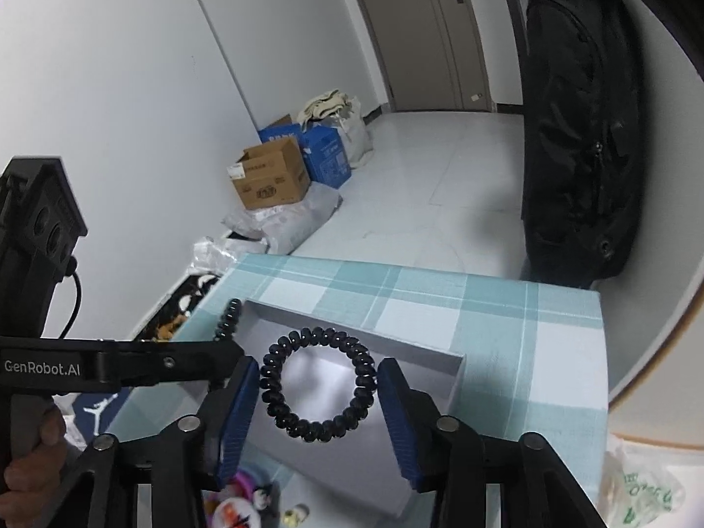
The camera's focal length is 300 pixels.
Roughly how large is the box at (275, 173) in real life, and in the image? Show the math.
Real span ~ 29.2 cm
Edge pixels: (234, 187), (304, 165)
Span in the image = sqrt((304 - 234)**2 + (187 - 165)**2) = 73 px
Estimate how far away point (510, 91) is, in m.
1.512
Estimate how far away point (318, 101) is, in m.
1.274
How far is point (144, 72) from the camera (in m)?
0.755
